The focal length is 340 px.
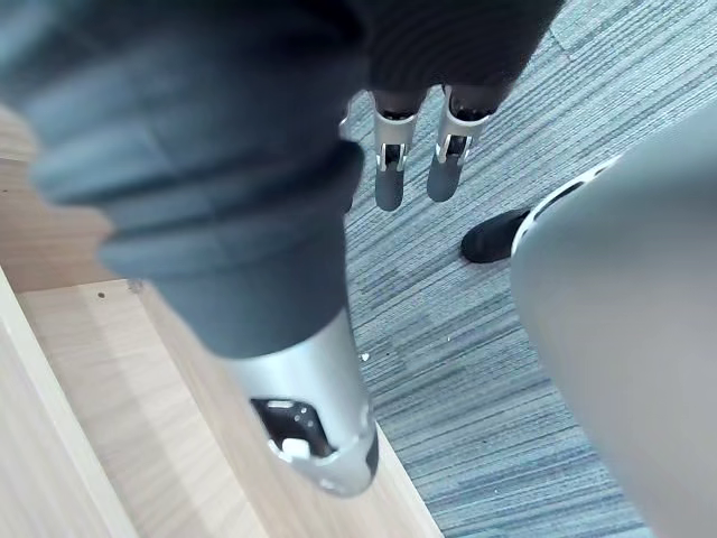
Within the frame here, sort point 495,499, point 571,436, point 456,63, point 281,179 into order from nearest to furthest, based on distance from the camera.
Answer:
point 281,179, point 456,63, point 571,436, point 495,499

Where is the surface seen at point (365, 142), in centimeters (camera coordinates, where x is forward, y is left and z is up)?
(61.4, -3.2, 25.1)

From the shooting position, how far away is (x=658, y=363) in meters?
0.104

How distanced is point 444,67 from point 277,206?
0.050m

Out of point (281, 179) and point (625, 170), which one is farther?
point (625, 170)

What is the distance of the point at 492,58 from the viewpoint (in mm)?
66

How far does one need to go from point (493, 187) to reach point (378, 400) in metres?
0.456

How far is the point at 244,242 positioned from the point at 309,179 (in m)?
0.011

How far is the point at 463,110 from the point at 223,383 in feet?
2.518

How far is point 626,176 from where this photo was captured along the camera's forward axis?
122 mm

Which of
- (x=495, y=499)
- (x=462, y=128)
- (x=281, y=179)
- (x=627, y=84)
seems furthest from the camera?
(x=495, y=499)

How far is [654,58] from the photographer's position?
0.448 metres

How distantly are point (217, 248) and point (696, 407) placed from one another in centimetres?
13.4

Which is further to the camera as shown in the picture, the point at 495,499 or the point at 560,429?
the point at 495,499

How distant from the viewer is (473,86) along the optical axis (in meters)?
0.082

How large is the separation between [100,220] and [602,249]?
0.658m

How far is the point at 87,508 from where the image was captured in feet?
0.999

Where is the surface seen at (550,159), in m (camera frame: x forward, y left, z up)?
(0.513, -0.307, 0.185)

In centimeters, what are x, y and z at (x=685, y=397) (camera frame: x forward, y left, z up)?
(9.8, -9.9, -3.4)

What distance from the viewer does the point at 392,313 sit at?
652 mm

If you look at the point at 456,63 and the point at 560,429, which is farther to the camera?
the point at 560,429

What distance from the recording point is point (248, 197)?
4.0 centimetres

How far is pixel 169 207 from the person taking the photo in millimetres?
41
